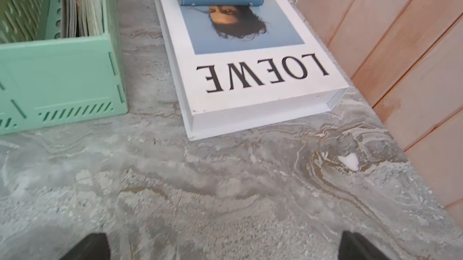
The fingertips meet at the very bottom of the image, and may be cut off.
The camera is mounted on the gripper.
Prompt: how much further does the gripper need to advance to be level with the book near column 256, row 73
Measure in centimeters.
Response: 18.4 cm

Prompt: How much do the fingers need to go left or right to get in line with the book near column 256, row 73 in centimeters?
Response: Right 3.0 cm

